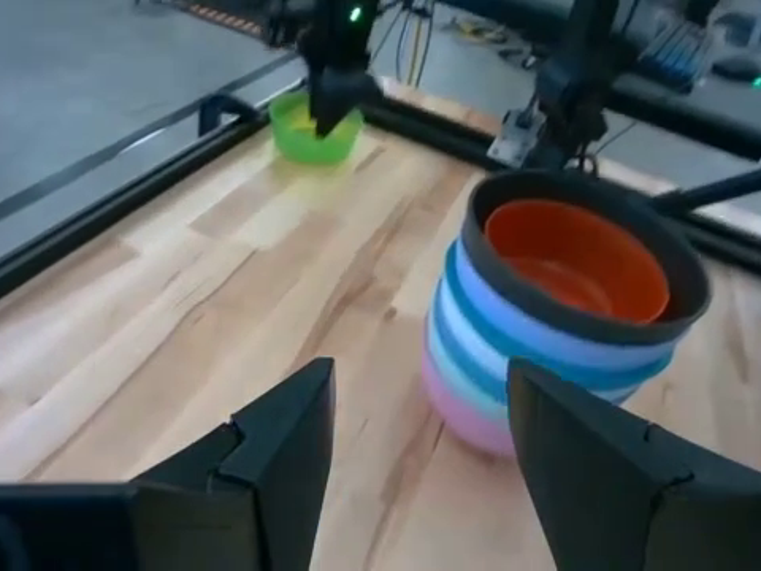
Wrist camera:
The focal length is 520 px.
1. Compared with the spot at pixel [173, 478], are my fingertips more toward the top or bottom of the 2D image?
Top
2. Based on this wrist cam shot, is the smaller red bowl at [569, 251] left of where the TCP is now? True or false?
False
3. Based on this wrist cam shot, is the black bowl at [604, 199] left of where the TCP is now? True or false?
False
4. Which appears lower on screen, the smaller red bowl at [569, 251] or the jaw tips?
The jaw tips
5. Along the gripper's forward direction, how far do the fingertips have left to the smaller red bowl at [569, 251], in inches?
10.4 inches
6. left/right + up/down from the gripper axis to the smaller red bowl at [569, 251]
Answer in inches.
5.1 inches to the right, 1.8 inches down
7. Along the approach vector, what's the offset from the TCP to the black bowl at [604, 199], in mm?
262 millimeters
